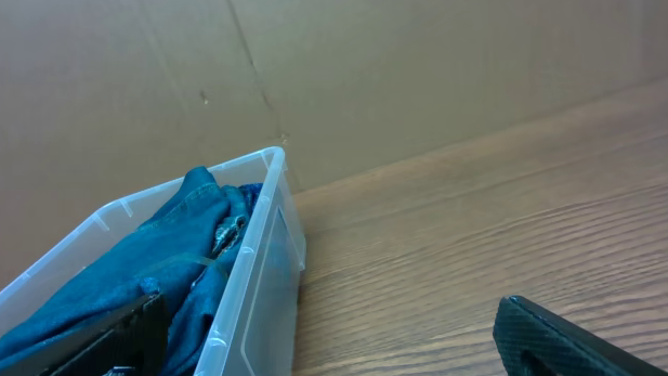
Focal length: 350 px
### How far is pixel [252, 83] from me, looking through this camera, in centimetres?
58.2

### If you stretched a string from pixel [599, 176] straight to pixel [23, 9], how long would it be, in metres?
0.837

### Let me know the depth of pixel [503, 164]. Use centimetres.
50.5

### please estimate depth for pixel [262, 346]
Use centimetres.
25.7

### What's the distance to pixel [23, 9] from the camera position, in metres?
0.527

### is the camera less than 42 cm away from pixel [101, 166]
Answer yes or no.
No

